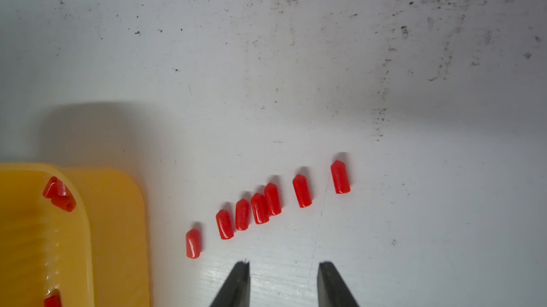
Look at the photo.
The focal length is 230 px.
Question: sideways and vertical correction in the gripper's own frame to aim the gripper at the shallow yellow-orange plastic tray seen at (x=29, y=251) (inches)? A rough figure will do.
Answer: left: 11, then down: 5

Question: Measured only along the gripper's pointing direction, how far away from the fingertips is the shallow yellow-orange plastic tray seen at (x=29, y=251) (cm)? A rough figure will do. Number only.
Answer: 11

